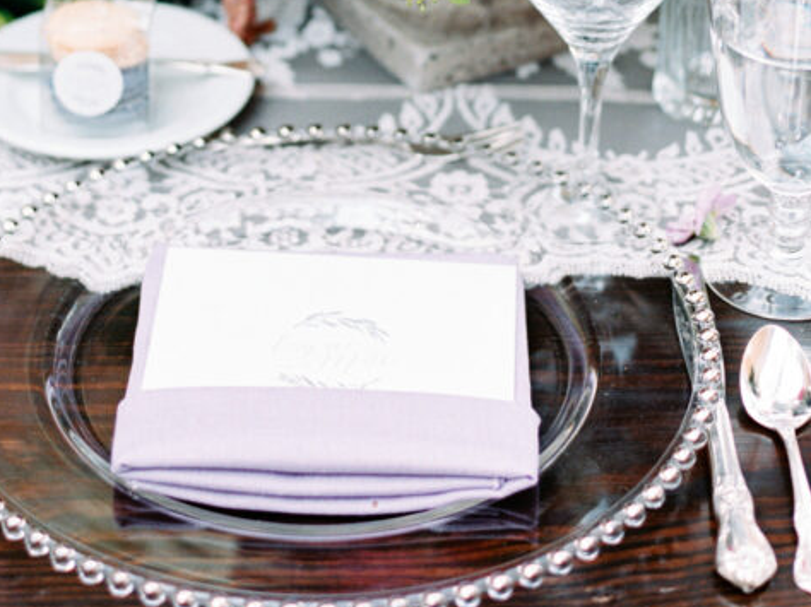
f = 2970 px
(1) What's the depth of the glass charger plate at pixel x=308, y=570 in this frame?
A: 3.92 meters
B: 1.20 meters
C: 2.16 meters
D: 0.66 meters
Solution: B: 1.20 meters
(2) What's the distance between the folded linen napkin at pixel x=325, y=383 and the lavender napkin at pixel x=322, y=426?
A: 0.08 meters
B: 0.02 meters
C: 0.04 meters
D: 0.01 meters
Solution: C: 0.04 meters
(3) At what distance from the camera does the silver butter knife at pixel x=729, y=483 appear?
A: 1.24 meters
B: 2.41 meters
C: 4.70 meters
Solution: A: 1.24 meters
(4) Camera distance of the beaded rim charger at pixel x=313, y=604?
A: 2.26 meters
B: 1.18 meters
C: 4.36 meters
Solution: B: 1.18 meters
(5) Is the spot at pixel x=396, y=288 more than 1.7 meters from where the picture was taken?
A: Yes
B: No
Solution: B: No
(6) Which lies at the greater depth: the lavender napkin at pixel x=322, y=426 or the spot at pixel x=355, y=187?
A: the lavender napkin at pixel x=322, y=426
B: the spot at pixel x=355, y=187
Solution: B: the spot at pixel x=355, y=187
